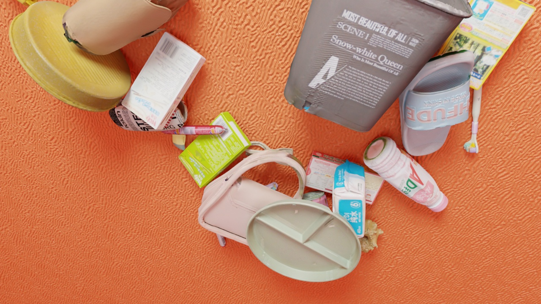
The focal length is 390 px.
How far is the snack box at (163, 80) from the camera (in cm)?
70.1
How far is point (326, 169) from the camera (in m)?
0.790
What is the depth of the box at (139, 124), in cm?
77.9
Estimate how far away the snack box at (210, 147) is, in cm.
79.7
